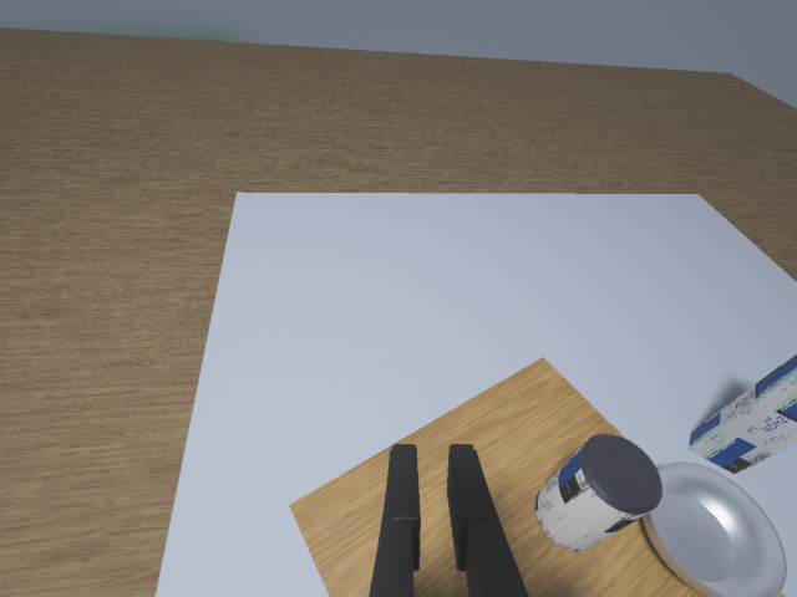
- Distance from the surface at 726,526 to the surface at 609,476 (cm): 21
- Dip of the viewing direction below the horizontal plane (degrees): 46
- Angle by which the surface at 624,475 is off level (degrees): 0
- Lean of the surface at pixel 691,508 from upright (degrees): 90
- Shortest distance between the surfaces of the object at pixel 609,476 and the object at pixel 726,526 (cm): 3
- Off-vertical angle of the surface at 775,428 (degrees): 0
